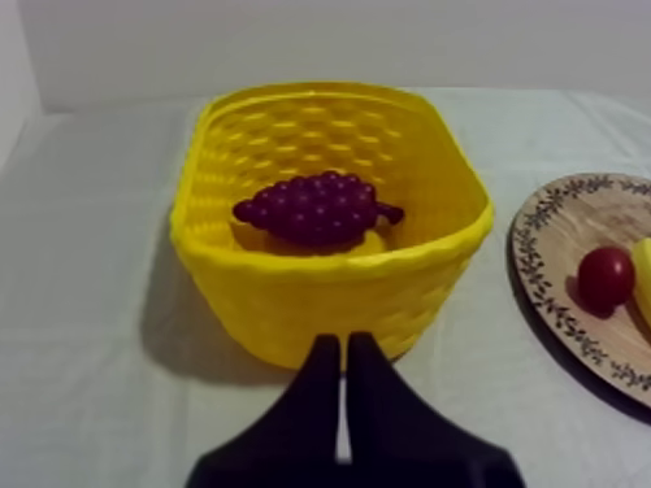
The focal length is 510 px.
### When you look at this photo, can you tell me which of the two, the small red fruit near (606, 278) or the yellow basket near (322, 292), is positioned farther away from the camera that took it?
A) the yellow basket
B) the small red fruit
B

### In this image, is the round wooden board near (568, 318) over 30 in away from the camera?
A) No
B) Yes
A

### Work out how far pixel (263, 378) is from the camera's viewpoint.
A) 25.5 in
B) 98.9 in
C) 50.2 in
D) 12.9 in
D

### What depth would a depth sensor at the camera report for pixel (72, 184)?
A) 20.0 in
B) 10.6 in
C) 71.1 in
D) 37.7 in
A

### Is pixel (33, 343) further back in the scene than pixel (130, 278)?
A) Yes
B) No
B

